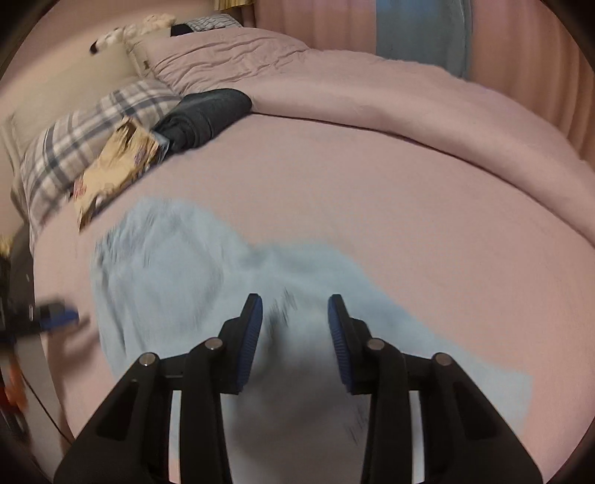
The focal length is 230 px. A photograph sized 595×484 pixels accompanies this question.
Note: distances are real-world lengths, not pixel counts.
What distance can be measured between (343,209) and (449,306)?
15.0 centimetres

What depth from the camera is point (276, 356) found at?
5.38 inches

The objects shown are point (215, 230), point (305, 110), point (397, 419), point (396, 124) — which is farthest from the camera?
point (305, 110)

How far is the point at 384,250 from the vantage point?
20.6 cm

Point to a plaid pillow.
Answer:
[74, 149]

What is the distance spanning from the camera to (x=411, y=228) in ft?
0.724

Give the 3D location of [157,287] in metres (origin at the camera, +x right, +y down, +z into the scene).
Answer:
(-0.135, 0.043, 0.181)

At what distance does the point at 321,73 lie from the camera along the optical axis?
0.525 metres

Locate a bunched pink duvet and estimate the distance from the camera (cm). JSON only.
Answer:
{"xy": [372, 86], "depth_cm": 37.0}

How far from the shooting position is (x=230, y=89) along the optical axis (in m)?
0.453

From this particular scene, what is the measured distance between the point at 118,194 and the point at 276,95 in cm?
40.6

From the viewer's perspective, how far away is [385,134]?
377 mm

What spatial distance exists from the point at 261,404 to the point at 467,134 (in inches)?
17.89

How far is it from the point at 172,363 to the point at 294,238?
0.542 feet

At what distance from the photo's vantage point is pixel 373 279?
18.7cm

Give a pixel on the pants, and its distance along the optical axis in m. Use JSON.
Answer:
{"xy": [179, 272], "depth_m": 0.188}

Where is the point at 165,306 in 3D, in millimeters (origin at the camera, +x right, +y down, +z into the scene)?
(-118, 57, 168)

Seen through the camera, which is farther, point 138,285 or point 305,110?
point 305,110

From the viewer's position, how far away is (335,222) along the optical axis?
0.767 feet

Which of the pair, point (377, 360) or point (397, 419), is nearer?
point (397, 419)
